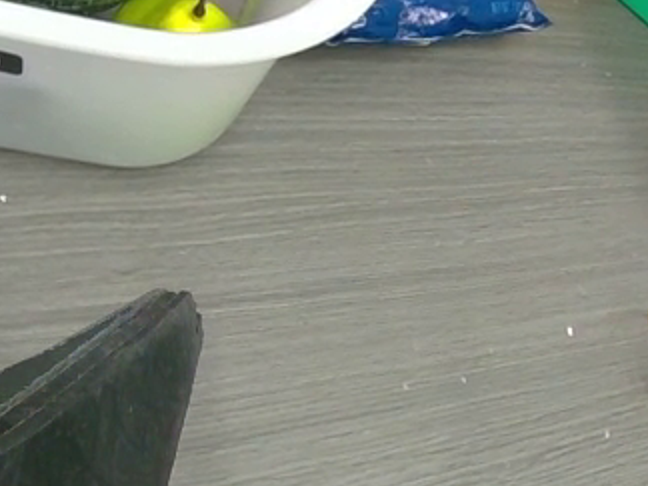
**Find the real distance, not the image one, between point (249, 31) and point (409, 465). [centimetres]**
The Euclidean distance from point (249, 31) to point (409, 465) measures 22.7 cm.

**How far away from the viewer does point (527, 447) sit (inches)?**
The camera is separated from point (527, 447) by 16.3 in.

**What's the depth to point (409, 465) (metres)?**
The distance between the lens and point (409, 465) is 0.390 m.

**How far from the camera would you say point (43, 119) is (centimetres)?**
The estimated depth of point (43, 119) from the camera is 33.6 cm.

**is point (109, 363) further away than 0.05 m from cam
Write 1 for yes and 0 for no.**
1

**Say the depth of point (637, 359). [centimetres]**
In this image, the depth of point (637, 359) is roughly 45.9 cm.

